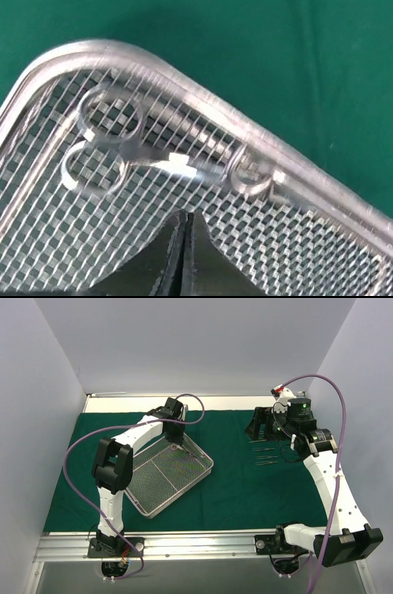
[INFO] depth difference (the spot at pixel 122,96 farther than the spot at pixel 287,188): 0.043 m.
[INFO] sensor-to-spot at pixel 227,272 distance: 0.087 m.
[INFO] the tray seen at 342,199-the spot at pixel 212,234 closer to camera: The tray seen at 342,199.
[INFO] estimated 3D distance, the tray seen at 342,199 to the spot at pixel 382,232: 0.024 m.
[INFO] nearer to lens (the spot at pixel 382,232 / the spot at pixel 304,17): The spot at pixel 382,232.
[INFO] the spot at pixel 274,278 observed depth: 0.230 m.
